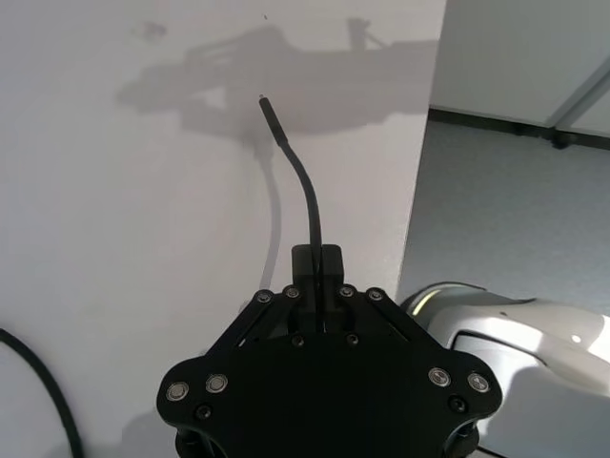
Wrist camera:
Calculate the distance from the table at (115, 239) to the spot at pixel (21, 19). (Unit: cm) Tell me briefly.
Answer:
20.2 cm or so.
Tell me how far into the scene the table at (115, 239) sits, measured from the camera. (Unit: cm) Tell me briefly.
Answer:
Roughly 21.9 cm from the viewpoint.
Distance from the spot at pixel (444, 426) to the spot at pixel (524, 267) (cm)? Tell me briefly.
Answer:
Around 117.6 cm.
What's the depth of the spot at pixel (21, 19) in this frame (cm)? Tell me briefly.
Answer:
Maybe 28.0 cm.
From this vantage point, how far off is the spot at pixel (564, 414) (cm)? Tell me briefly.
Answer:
57.0 cm or so.
